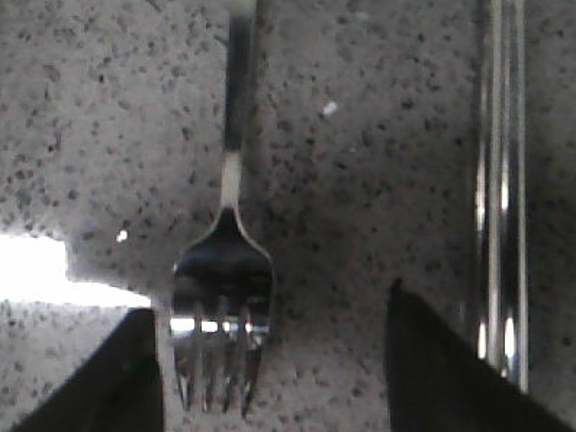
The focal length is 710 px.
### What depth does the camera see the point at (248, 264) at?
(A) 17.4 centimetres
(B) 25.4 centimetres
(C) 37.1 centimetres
(A)

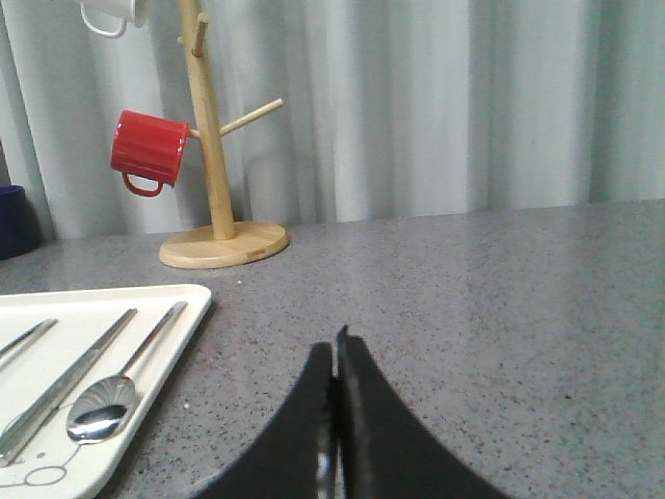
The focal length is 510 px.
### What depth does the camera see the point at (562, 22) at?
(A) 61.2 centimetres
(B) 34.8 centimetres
(A)

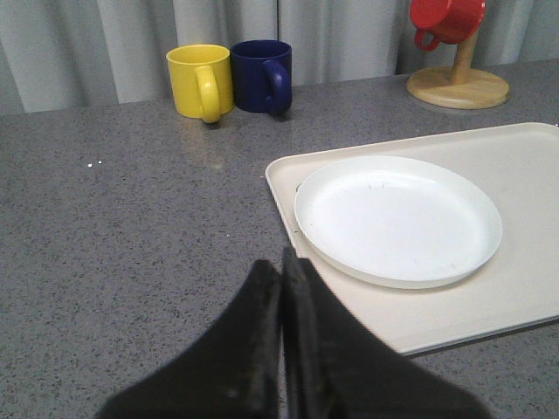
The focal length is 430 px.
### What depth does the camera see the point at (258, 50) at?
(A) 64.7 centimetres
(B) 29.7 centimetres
(A)

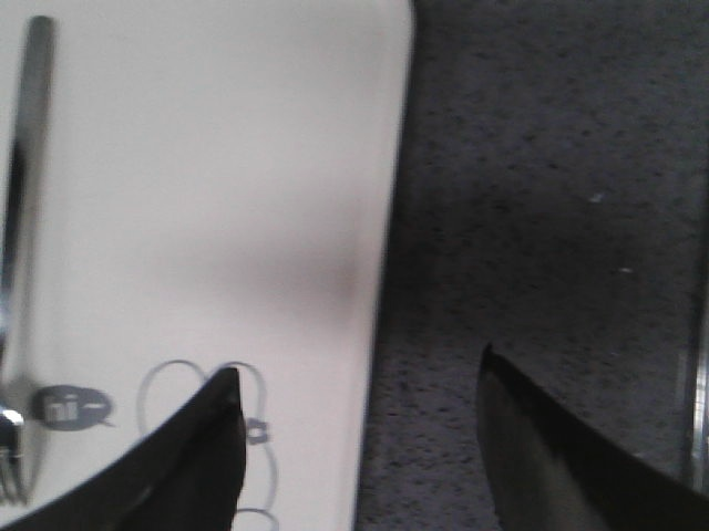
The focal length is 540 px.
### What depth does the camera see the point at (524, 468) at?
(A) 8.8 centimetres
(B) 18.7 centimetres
(A)

